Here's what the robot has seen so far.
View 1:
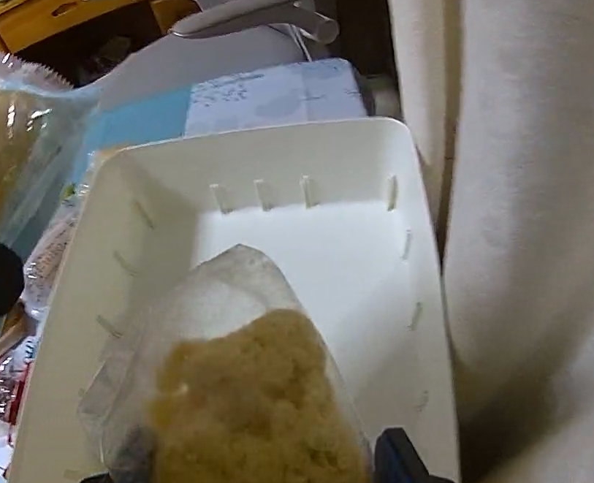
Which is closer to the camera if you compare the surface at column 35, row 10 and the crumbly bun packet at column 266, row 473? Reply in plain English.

That would be the crumbly bun packet at column 266, row 473.

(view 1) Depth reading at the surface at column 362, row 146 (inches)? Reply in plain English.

Roughly 13.4 inches from the viewpoint.

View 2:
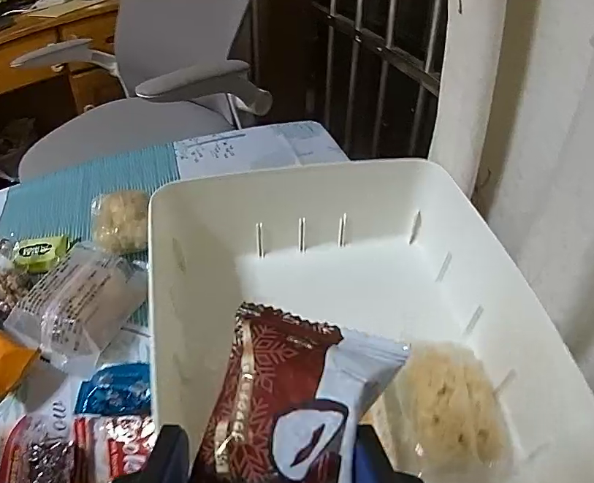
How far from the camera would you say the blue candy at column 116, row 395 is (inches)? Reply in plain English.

The blue candy at column 116, row 395 sits about 10.8 inches away.

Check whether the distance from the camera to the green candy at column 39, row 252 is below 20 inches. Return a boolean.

True

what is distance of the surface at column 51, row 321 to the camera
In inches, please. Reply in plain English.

The camera is 11.7 inches from the surface at column 51, row 321.

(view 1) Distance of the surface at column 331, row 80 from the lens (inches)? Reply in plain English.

That's 20.3 inches.

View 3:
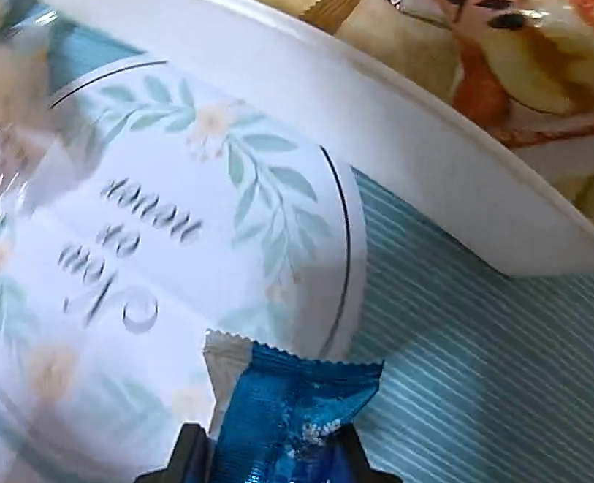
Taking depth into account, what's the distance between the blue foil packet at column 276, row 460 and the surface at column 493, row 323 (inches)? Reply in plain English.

About 4.6 inches.

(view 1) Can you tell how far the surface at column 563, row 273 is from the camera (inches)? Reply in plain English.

Maybe 5.4 inches.

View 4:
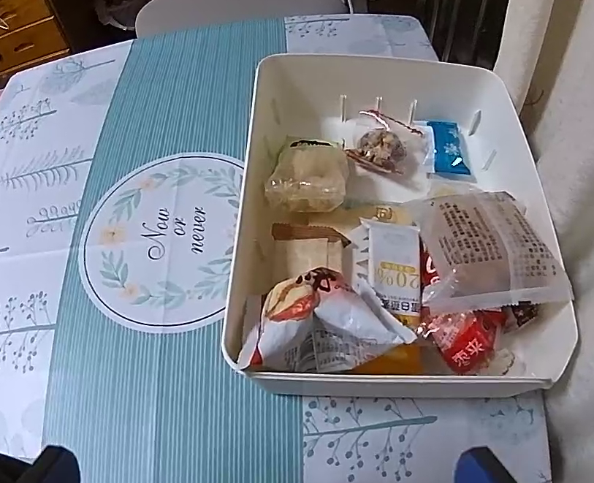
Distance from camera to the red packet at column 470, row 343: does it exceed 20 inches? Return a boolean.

False

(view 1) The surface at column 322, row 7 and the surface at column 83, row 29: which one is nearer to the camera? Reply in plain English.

The surface at column 322, row 7.

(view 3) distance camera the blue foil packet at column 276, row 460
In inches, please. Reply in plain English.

Its depth is about 3.8 inches.

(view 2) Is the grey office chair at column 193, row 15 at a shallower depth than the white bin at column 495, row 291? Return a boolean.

False

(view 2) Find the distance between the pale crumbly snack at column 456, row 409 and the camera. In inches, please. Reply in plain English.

The depth is 10.5 inches.

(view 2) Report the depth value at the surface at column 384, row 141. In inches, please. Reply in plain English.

The surface at column 384, row 141 sits about 32.2 inches away.

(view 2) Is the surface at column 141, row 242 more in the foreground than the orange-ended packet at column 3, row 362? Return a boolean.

False

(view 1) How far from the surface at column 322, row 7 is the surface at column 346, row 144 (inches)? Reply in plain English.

That's roughly 31.4 inches.

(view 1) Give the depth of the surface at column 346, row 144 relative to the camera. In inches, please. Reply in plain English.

The surface at column 346, row 144 sits about 13.4 inches away.

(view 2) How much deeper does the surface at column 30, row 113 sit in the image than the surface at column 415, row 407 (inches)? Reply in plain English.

49.1 inches farther.

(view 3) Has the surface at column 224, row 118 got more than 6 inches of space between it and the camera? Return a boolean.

True

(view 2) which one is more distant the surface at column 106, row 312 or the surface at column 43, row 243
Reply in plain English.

The surface at column 43, row 243 lies farther out.

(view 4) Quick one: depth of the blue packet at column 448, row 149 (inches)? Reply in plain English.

Somewhere near 17.3 inches.

